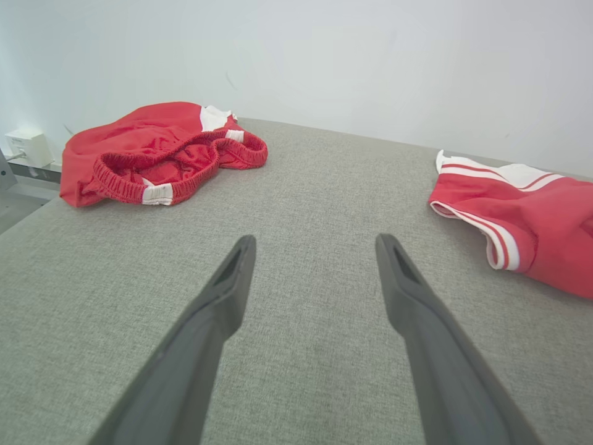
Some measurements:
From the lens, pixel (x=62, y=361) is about 7.0in away.
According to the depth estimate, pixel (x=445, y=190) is 11.8in from the camera.
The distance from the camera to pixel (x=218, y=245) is 9.7in.
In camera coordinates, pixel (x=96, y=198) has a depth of 10.7in.
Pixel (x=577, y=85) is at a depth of 19.9in.
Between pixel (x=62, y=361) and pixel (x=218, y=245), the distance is 4.8in.
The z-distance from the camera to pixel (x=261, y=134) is 17.7in.
